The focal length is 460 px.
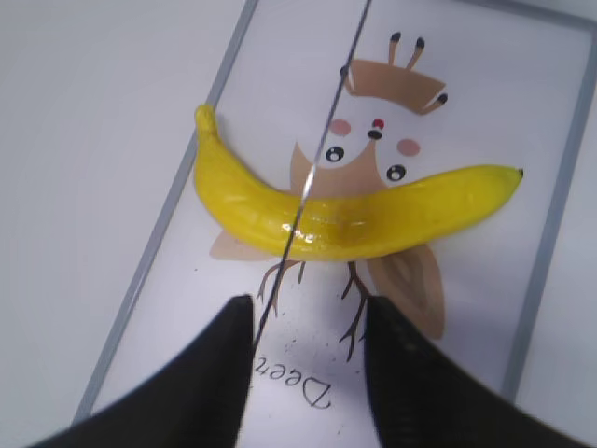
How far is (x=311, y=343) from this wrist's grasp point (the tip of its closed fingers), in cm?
14.9

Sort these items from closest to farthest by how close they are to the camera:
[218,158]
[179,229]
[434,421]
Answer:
1. [434,421]
2. [218,158]
3. [179,229]

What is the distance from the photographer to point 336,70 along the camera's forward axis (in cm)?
29.1

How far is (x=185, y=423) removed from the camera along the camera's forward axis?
0.066 metres

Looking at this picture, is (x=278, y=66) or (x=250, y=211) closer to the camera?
(x=250, y=211)

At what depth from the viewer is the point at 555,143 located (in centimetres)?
27.2

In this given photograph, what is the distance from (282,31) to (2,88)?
0.198m

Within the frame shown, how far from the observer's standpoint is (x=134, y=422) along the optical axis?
2.61 inches

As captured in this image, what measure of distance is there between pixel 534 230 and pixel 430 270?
6.3 centimetres

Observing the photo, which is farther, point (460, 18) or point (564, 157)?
point (460, 18)

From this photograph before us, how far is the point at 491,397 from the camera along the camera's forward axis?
0.076 meters

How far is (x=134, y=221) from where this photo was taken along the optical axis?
291 mm

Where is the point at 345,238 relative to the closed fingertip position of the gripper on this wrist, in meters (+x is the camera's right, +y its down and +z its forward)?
(0.020, -0.018, 0.116)

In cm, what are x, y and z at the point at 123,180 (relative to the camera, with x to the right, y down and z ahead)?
(-11.5, -1.9, 29.7)

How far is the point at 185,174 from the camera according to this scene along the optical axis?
0.289 metres

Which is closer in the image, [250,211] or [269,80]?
[250,211]

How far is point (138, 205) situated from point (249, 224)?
0.300 ft

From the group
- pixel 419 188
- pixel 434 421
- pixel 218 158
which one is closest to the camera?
pixel 434 421

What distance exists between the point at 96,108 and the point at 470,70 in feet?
0.798

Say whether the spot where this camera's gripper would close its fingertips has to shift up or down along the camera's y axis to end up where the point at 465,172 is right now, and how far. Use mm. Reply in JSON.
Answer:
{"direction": "up", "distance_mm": 52}

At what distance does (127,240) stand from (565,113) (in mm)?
278

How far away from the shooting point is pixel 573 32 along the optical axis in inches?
11.17

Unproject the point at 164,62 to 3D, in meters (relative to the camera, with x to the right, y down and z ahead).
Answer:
(-0.092, -0.099, 0.310)

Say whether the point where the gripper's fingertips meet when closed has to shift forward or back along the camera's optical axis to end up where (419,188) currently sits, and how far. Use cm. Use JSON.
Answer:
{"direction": "forward", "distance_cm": 11.9}

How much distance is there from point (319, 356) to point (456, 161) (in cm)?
14.0

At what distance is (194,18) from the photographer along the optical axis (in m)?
0.313

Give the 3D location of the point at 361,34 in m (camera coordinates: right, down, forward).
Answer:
(0.038, -0.112, 0.294)
